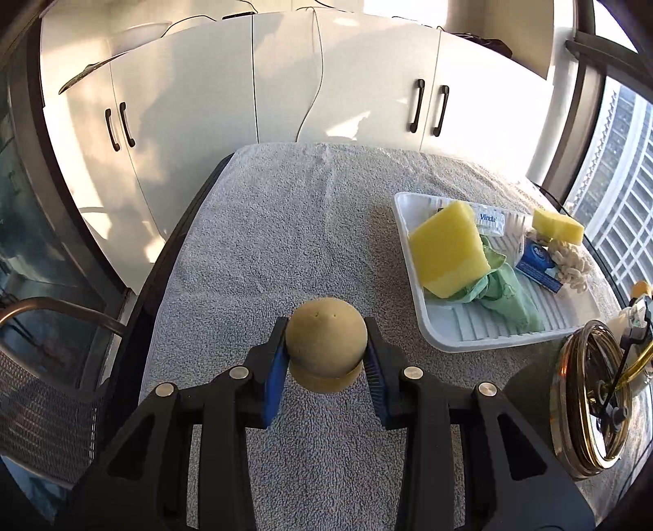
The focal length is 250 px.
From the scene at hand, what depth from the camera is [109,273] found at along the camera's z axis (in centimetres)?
82.7

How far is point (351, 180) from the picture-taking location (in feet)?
1.144

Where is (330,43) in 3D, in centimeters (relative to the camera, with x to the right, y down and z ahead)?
(1.3, -42.0, 35.4)

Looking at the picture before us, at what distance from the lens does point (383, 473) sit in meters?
0.115

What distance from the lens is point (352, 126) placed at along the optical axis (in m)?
0.494

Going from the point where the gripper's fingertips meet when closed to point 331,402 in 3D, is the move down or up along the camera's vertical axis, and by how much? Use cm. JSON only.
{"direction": "down", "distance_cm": 6.1}

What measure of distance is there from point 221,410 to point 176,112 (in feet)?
2.036

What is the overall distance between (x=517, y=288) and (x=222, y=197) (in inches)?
14.16

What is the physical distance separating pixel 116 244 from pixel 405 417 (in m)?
1.067

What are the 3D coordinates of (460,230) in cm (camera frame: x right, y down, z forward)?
(10.4, -2.3, 17.1)

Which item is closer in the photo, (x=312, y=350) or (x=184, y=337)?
(x=312, y=350)

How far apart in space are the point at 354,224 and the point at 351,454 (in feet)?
0.742

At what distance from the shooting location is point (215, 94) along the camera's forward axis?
1.367 feet

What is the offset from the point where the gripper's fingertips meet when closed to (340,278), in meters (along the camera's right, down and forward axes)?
(0.014, -0.019, 0.095)

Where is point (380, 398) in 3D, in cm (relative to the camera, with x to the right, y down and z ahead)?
(1.8, 4.4, 7.0)

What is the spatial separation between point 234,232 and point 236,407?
23.0 cm

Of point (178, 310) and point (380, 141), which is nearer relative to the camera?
point (178, 310)

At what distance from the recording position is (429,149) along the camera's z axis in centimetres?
52.8

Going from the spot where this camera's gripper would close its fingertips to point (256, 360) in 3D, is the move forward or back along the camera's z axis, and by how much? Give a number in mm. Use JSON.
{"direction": "back", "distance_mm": 48}

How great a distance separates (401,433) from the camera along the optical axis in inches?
5.26

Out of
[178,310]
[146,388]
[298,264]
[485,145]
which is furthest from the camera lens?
[485,145]

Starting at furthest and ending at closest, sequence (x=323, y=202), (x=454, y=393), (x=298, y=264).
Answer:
(x=323, y=202), (x=298, y=264), (x=454, y=393)

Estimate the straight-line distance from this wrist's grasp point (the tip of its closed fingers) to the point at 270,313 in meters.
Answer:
0.079

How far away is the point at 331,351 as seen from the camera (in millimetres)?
91

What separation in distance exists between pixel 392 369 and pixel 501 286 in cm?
17.1

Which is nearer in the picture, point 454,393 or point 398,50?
point 454,393

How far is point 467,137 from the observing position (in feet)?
1.625
